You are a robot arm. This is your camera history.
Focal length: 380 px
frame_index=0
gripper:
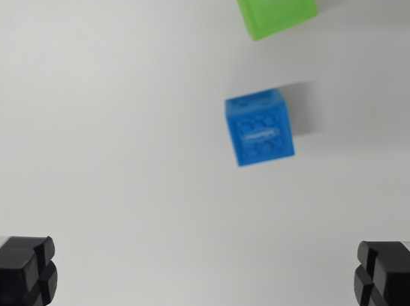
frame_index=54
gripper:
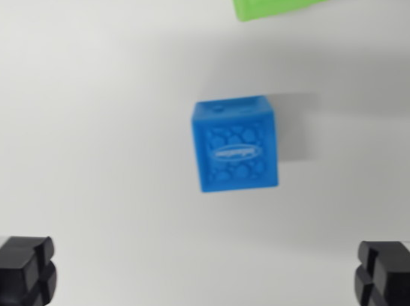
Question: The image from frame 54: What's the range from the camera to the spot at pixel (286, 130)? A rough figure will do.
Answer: 293 mm from the camera.

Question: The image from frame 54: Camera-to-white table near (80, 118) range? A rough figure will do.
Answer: Roughly 297 mm.

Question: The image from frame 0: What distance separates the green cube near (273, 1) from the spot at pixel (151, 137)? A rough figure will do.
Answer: The distance is about 183 mm.

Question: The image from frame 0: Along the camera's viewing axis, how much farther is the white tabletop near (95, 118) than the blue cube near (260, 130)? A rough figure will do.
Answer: Roughly 55 mm farther from the camera.

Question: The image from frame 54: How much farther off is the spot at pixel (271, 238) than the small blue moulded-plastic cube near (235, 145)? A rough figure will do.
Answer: Something like 77 mm.

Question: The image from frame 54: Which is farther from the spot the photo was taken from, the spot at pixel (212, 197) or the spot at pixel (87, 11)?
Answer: The spot at pixel (212, 197) is the more distant one.

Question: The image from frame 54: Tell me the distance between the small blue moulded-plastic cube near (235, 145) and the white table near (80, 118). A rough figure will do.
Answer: Just about 128 mm.

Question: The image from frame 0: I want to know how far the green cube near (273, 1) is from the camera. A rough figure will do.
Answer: 295 mm or so.

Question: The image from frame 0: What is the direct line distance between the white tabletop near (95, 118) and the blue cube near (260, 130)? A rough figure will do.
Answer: Approximately 171 mm.

